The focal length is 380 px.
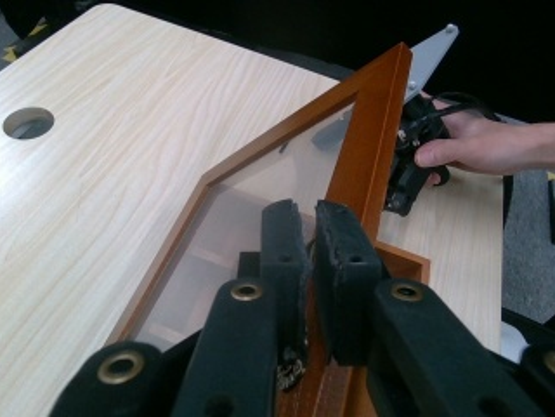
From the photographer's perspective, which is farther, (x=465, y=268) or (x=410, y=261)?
(x=465, y=268)

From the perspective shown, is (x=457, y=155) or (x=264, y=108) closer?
(x=457, y=155)

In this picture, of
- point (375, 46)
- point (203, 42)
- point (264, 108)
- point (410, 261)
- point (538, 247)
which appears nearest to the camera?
point (410, 261)

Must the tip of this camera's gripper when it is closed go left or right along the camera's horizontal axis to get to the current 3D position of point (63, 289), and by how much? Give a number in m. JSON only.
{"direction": "left", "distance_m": 0.185}

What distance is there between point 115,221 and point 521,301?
1.247 metres

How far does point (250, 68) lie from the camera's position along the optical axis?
51.0 centimetres

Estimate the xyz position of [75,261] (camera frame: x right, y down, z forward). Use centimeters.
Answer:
(-17.5, 4.6, 31.9)

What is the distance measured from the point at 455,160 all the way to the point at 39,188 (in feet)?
1.284

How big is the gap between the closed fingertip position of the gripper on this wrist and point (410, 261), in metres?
0.224

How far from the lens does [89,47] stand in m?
0.484

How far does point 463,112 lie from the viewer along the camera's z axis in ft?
1.172

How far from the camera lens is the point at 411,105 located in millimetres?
307

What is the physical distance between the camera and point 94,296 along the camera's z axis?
1.002 ft

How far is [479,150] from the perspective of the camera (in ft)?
1.093

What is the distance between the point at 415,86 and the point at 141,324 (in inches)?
11.09

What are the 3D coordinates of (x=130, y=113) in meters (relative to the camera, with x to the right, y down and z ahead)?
(-0.170, -0.110, 0.429)

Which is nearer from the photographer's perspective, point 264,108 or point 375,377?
point 375,377

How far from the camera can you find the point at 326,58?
673 mm

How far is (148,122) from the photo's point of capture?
425mm

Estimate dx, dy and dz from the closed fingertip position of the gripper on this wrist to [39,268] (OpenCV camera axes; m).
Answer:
(-0.209, 0.044, 0.197)

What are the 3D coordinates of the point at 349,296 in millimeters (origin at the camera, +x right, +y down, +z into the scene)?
(15, 18, 78)

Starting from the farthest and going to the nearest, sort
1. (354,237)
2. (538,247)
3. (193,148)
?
(538,247) > (193,148) > (354,237)

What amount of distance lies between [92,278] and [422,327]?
0.311m

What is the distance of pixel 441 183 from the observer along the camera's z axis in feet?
1.380

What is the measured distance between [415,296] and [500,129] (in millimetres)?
340

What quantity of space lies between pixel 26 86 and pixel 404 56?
436mm

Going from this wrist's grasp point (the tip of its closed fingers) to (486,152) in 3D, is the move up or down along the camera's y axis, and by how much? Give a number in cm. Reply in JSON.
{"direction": "up", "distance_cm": 5.6}
